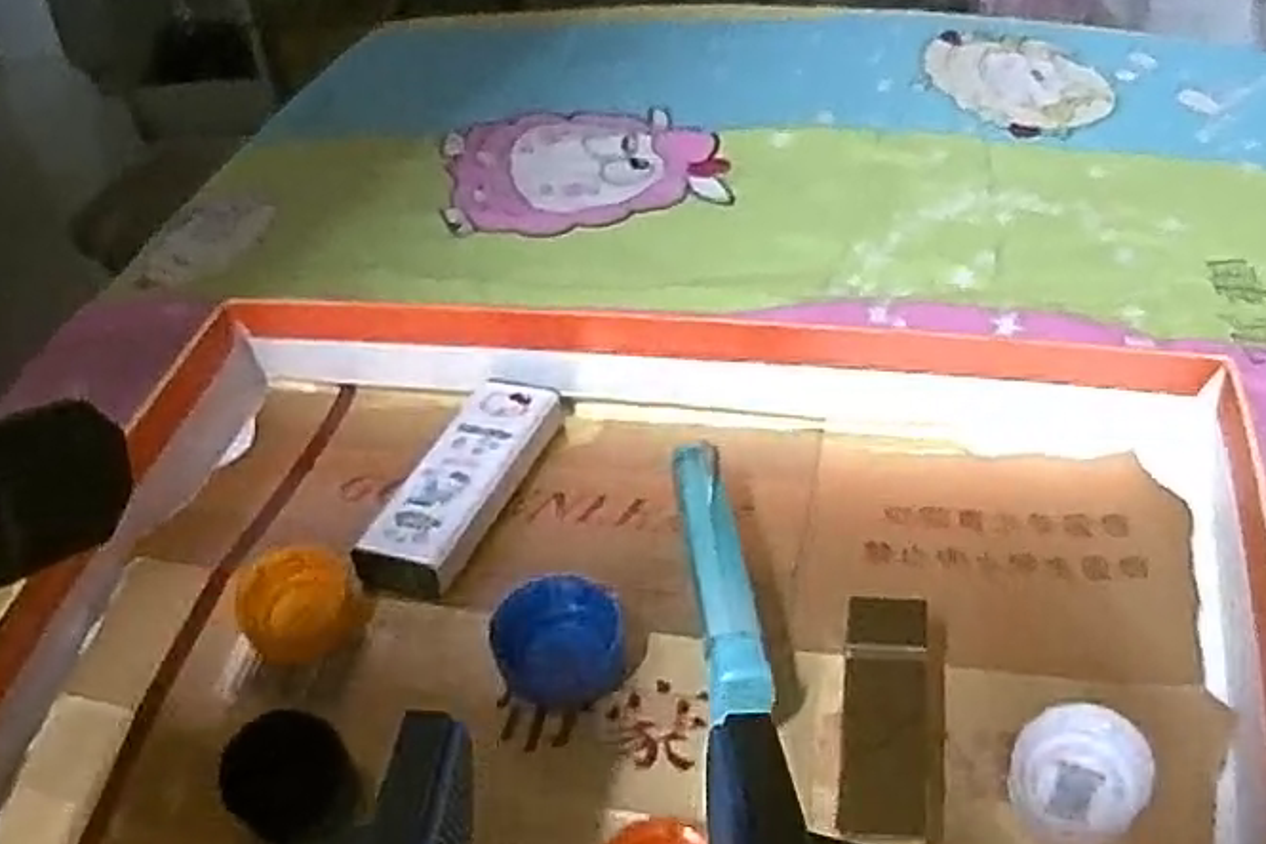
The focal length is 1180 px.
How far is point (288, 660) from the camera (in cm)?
27.8
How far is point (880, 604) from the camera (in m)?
0.248
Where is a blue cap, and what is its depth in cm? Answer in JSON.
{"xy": [560, 646], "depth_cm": 26.0}
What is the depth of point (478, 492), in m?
0.302
